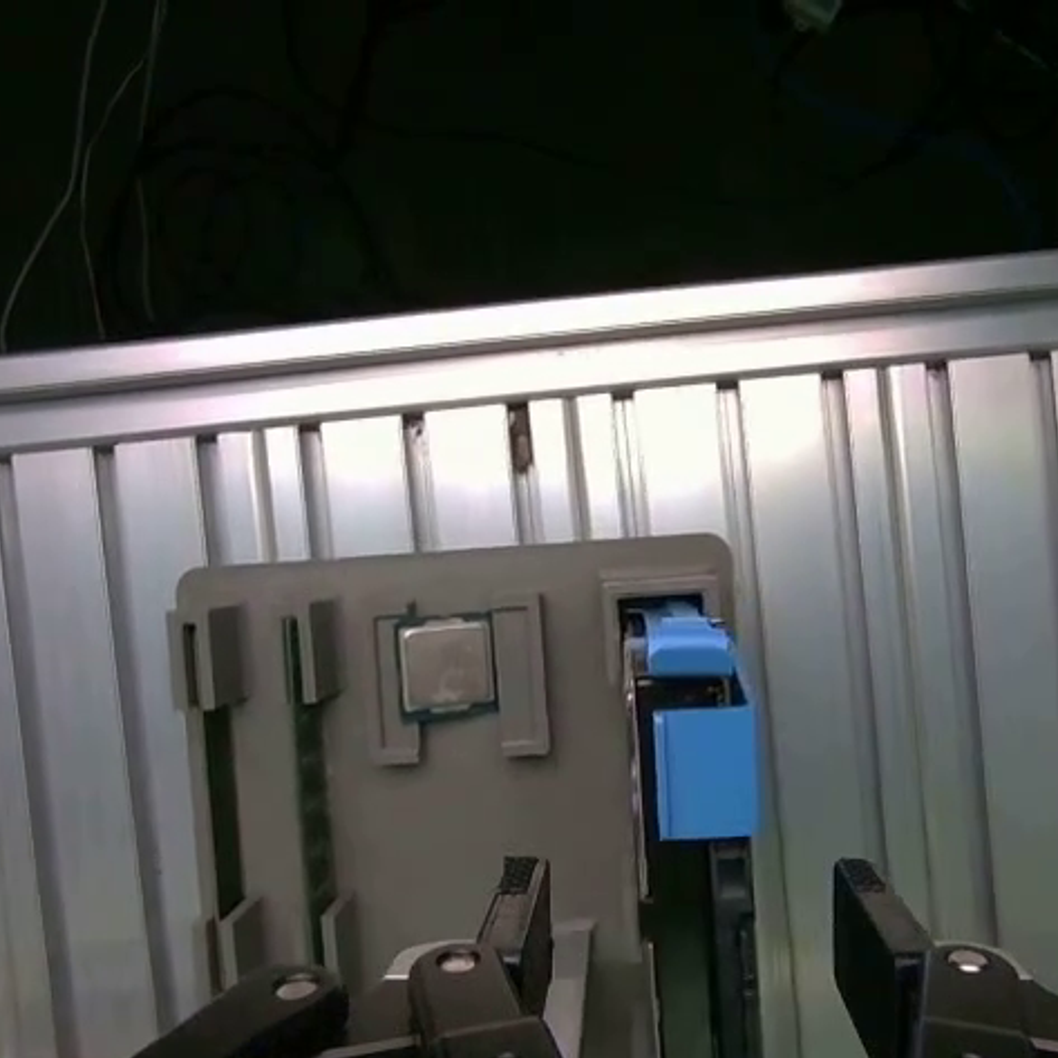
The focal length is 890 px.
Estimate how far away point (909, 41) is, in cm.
113.8
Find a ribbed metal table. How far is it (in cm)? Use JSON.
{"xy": [1003, 672], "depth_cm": 33.7}
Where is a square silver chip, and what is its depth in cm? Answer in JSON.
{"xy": [448, 663], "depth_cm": 32.0}
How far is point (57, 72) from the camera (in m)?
1.15
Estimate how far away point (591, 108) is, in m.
1.14
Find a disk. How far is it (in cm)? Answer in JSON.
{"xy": [703, 761], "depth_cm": 17.7}
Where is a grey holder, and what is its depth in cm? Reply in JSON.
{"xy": [486, 842], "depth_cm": 33.0}
